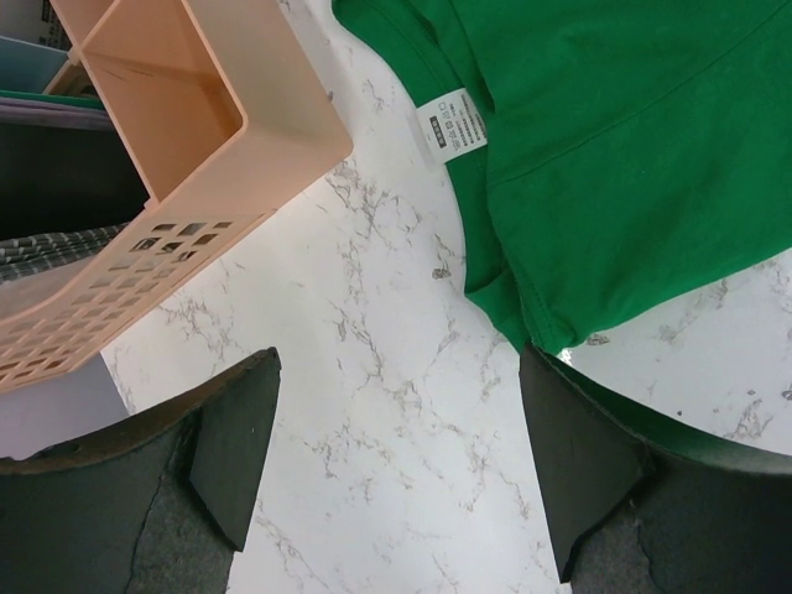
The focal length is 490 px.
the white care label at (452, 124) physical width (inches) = 1.2
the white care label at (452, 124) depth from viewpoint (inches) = 9.6
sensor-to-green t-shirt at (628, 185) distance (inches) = 8.3
